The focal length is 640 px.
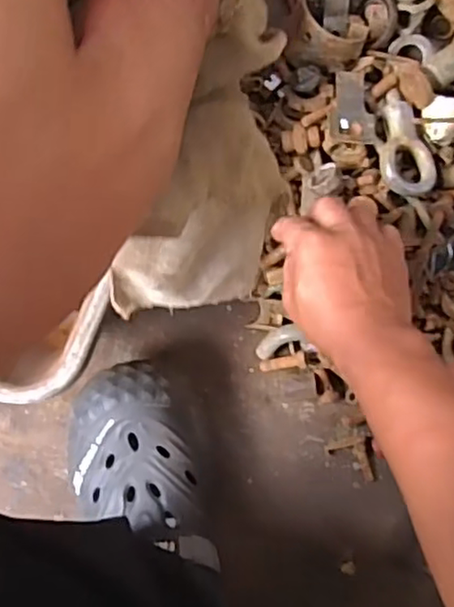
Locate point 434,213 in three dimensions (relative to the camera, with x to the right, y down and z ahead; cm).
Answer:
(17.0, -7.4, 51.3)

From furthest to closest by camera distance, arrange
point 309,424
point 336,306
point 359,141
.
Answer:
1. point 309,424
2. point 359,141
3. point 336,306

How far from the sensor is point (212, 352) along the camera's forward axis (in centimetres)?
56.1

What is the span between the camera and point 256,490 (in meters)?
0.574

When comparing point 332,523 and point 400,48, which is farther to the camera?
point 332,523

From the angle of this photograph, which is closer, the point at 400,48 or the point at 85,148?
the point at 85,148

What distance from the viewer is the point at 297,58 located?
20.14 inches

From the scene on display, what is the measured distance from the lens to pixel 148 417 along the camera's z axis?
51.1 centimetres

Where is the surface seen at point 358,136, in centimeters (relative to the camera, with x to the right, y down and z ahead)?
(10.5, -13.3, 49.8)

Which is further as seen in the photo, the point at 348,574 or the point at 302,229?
the point at 348,574

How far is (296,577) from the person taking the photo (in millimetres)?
577

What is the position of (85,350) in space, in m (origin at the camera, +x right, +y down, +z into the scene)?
(-0.097, 0.032, 0.450)

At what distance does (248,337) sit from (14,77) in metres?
0.487

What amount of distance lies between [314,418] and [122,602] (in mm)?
237

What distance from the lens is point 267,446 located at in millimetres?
571

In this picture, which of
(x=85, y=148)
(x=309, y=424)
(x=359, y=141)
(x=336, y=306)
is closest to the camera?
(x=85, y=148)

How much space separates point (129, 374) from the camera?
51.4 cm

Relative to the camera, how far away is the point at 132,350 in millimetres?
561

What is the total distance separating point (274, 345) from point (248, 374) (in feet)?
0.138

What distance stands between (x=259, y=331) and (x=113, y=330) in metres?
0.126

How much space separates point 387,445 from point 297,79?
30.0 cm

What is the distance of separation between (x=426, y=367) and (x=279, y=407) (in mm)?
227

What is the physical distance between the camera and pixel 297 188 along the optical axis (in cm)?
52.8
